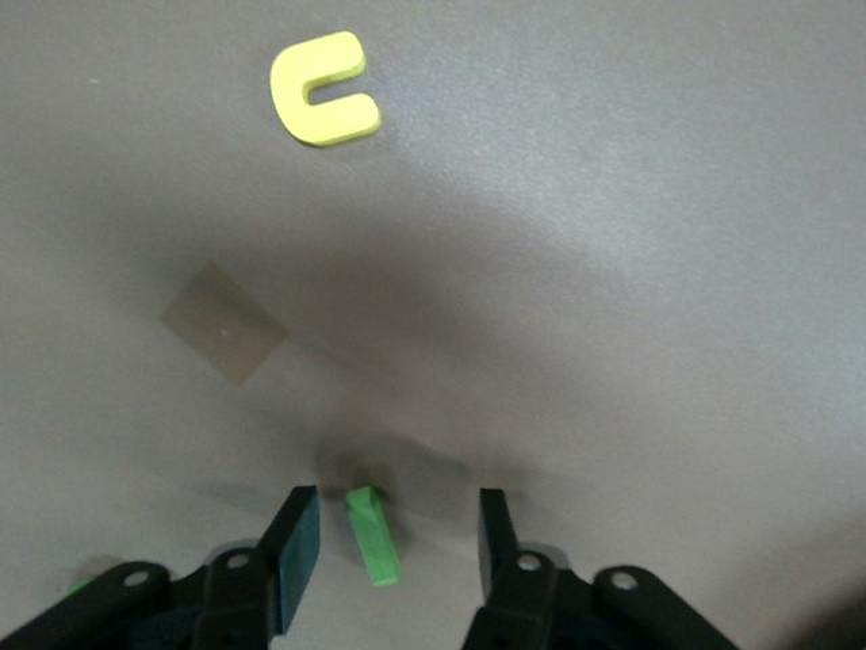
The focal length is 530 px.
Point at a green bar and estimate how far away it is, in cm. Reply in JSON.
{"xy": [371, 528], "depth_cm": 15.7}
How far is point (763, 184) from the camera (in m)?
0.143
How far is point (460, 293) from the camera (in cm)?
14.8
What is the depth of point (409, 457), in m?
0.159
